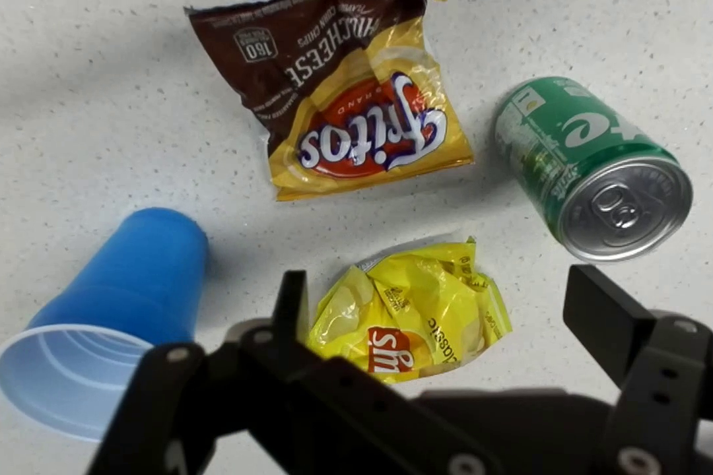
Question: What's nearer the camera in this picture, the green Sprite can or the blue cup?
Answer: the green Sprite can

Question: What's the z-distance of the crumpled yellow chip bag from the camera?
Answer: about 0.333m

Question: length the green Sprite can please
Answer: about 0.112m

